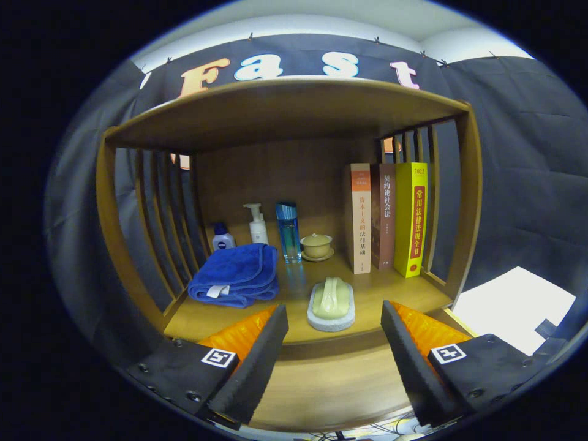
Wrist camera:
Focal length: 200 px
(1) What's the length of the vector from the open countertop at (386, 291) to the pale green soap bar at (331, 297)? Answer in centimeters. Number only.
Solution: 14
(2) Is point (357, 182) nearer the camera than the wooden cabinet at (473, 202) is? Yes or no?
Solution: No
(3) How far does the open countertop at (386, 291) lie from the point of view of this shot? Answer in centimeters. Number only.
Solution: 34
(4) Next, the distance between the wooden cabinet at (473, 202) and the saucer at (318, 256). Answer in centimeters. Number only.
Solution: 40
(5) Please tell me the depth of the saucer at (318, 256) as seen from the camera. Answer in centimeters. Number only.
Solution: 52
